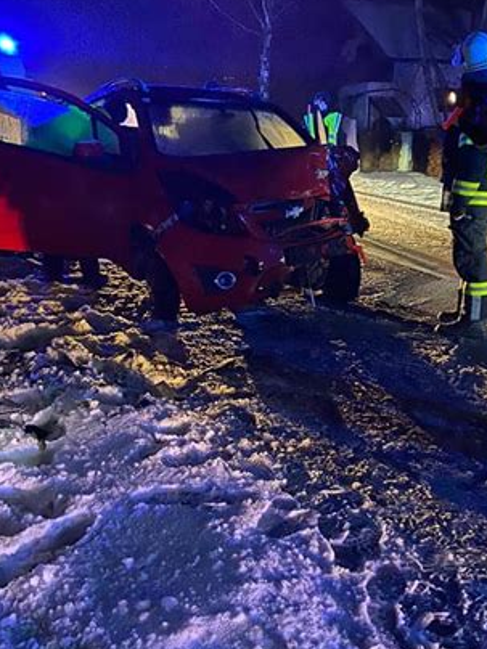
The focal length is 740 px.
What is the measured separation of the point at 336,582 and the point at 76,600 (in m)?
0.84

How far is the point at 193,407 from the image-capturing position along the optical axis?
387 cm

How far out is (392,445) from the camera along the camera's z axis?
3.51 m

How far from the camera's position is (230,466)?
3.24 m

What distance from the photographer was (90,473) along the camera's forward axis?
314 cm

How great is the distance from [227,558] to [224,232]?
8.61 feet

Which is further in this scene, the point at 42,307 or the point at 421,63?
the point at 421,63

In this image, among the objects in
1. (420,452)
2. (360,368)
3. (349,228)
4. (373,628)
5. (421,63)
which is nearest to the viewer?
(373,628)

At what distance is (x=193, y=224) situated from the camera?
15.8ft

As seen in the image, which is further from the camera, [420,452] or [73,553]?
[420,452]

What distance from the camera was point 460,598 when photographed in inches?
95.2

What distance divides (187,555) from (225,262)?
2498 millimetres

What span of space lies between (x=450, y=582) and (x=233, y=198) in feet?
9.85

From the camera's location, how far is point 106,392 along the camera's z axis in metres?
3.99

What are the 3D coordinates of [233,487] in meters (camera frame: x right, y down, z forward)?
(-0.04, 0.67, 3.06)

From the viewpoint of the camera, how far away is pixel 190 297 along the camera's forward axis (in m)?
4.89

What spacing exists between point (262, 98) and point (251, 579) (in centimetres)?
468

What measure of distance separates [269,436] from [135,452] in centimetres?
65

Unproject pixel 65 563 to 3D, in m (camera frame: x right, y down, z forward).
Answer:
(-0.60, 0.81, 2.56)

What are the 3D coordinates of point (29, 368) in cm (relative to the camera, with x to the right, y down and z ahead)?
(-123, 25, 435)

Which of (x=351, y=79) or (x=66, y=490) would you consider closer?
(x=66, y=490)

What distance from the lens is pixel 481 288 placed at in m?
5.10

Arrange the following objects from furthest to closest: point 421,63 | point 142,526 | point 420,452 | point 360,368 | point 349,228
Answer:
point 421,63
point 349,228
point 360,368
point 420,452
point 142,526
